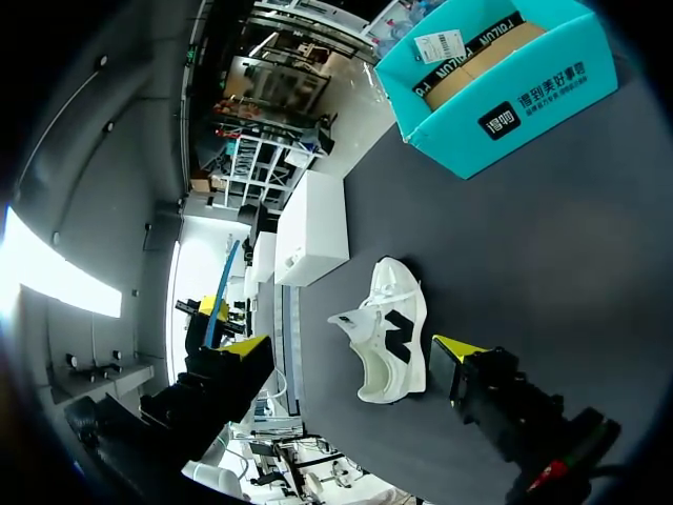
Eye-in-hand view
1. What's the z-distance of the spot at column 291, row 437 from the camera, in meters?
1.679 meters.
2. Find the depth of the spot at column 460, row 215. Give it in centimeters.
35.3 centimeters.
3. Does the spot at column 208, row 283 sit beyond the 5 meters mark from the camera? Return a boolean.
False
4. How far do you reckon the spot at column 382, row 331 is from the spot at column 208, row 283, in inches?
183.7 inches.
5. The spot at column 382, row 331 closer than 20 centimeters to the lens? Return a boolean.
False
